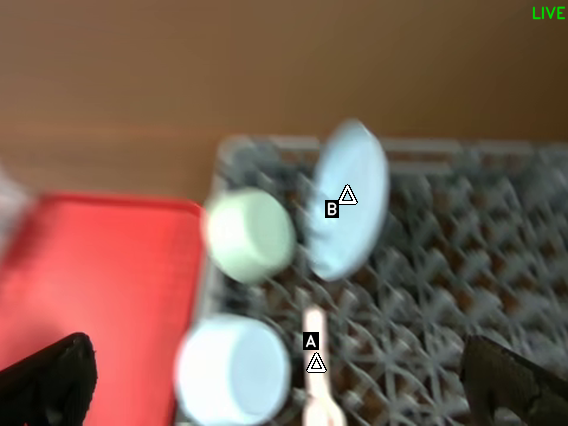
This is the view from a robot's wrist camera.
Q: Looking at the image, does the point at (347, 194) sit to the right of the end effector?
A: yep
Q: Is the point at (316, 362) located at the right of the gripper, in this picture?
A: yep
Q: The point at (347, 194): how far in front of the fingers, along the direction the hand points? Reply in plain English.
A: Approximately 35.8 cm.
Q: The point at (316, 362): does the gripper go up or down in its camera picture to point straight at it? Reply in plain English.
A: The gripper should go down.
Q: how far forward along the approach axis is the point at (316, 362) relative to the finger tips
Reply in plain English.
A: Close to 24.5 cm.
